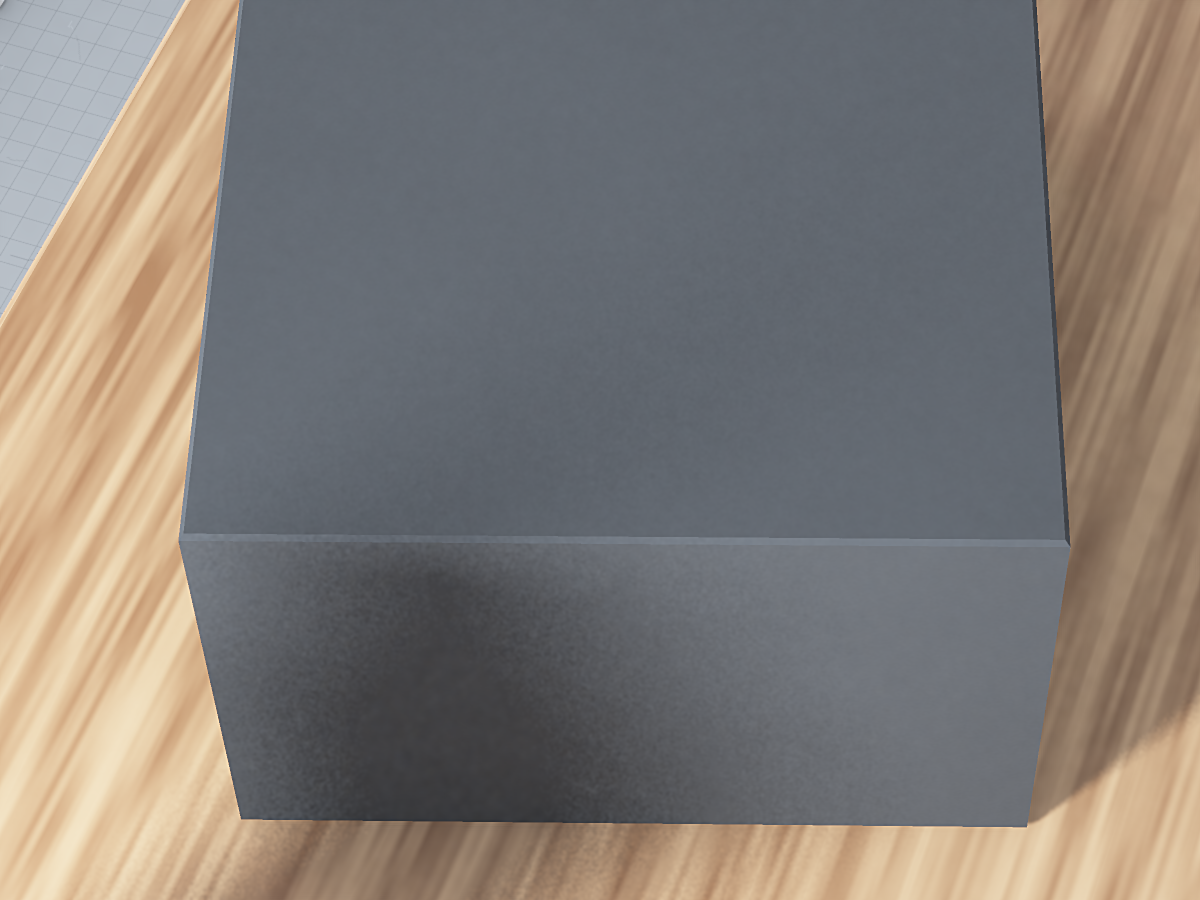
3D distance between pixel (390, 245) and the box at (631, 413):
5.1 centimeters
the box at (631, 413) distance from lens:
53.8 centimeters
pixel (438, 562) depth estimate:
53.0 centimeters
